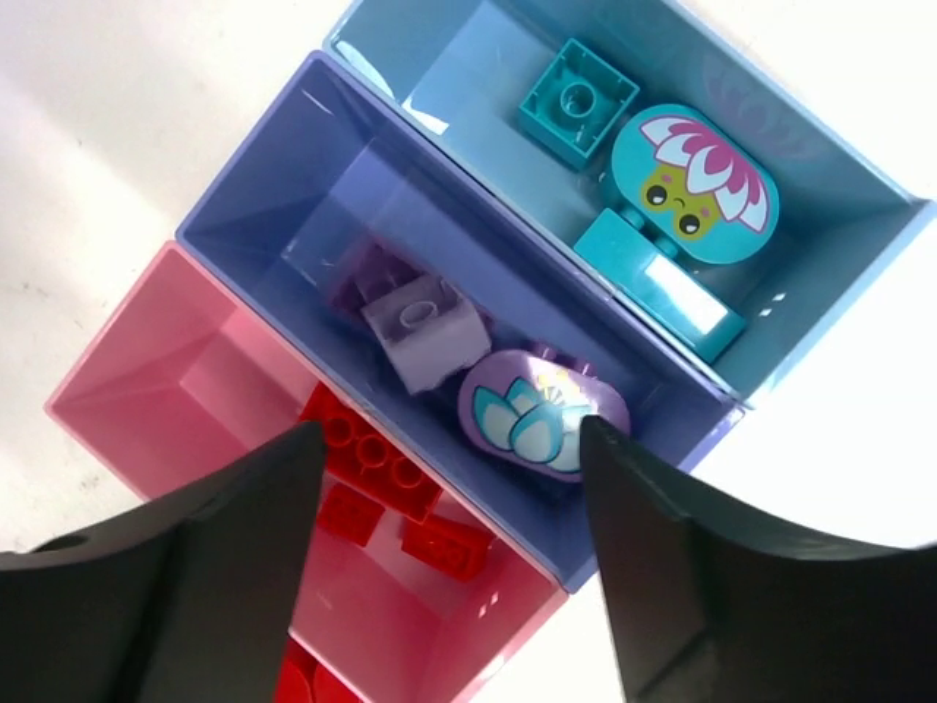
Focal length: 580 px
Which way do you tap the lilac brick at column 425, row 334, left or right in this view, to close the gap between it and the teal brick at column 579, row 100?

Right

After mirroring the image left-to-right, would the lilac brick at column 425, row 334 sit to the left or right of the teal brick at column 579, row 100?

Right

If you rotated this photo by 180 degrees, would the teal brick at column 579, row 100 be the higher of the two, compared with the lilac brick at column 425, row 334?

No

